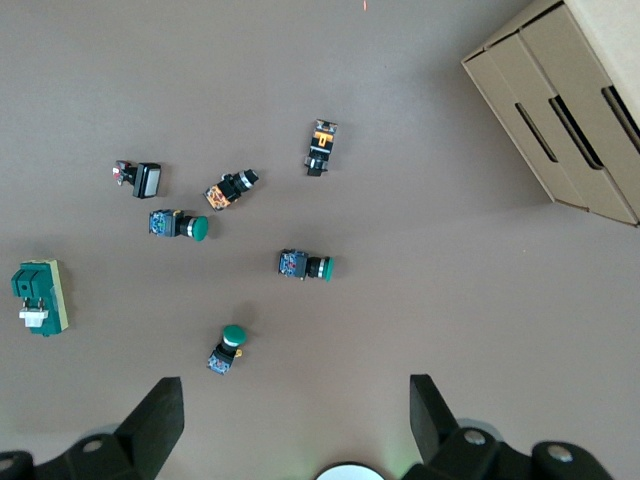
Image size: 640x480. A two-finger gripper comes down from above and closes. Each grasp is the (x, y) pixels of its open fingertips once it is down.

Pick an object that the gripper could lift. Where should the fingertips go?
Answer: [[304, 145], [338, 153]]

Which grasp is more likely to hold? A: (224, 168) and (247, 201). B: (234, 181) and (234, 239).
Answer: A

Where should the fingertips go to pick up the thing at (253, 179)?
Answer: [[220, 170], [246, 201]]

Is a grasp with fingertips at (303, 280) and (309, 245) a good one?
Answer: Yes

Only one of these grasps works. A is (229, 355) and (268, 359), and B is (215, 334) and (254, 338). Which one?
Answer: B

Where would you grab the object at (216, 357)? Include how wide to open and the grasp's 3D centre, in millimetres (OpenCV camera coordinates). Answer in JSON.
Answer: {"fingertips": [[216, 332], [242, 364]], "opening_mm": 71, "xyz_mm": [-153, 177, 637]}

